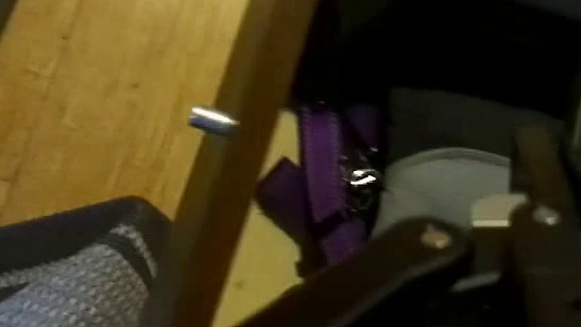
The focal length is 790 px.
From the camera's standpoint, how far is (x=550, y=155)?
0.147 metres

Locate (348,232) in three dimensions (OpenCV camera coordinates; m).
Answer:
(0.035, 0.041, 0.470)

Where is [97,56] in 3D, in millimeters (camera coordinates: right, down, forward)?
(-290, -166, 1264)

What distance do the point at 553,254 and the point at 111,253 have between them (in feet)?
3.560

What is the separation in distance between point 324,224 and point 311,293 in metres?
0.369

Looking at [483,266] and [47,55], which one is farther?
[47,55]

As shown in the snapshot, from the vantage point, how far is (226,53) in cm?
129.4

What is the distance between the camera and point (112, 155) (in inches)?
50.19

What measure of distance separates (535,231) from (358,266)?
0.029 metres

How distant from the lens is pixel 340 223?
474 millimetres

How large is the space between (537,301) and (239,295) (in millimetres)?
419

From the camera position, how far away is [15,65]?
124.6 cm

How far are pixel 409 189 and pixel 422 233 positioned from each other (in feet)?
1.118

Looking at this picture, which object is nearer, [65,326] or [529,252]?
[529,252]

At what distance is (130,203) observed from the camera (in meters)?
1.246

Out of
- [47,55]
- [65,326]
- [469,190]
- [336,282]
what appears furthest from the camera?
[47,55]

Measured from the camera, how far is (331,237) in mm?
475

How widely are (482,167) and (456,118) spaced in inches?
1.31

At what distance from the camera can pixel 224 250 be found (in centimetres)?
33.2

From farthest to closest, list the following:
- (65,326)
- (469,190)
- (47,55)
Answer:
(47,55) > (65,326) > (469,190)

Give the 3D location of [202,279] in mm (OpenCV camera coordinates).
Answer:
(-34, 46, 330)

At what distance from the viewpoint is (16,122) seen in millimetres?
1250

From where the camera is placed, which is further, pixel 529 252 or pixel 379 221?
pixel 379 221
